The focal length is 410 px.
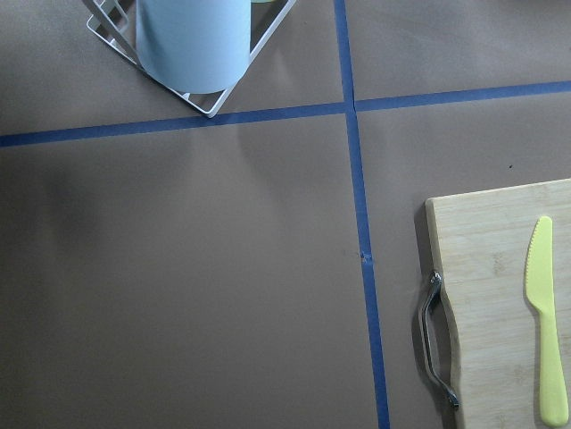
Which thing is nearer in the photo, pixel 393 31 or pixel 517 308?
pixel 517 308

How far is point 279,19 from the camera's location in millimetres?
367

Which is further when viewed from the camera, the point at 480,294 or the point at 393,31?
the point at 393,31

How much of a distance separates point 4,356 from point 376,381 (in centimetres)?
31.8

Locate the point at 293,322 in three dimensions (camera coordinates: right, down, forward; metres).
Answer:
(0.007, 0.091, 0.359)

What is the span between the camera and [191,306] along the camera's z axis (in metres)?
0.36

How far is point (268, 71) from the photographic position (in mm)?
369

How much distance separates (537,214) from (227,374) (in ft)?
0.98

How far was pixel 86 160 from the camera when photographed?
0.36 m

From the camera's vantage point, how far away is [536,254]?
1.151 feet

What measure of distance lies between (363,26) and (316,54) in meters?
0.05

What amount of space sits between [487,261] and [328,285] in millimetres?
136

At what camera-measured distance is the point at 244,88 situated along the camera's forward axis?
368mm

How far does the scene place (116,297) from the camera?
14.01 inches

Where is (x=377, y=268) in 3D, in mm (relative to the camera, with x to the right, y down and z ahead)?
(80, 45, 364)

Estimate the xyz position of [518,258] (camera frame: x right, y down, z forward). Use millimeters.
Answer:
(198, 35, 352)

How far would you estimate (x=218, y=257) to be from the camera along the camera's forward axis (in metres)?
0.36

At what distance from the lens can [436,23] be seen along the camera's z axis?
14.75 inches

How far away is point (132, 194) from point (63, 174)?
0.203ft

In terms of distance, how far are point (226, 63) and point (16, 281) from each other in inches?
10.37
